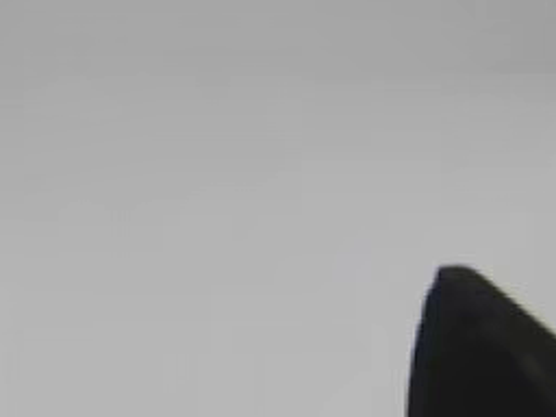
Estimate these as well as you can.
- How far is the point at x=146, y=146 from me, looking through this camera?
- Around 40.0 cm.
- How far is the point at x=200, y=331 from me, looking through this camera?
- Around 37.5 cm.
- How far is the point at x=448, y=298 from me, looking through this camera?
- Around 11.5 cm.
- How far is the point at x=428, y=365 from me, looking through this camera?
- Around 12.0 cm.
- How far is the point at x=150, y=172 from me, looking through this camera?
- Around 39.6 cm.
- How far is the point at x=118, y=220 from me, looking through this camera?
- Around 38.7 cm.
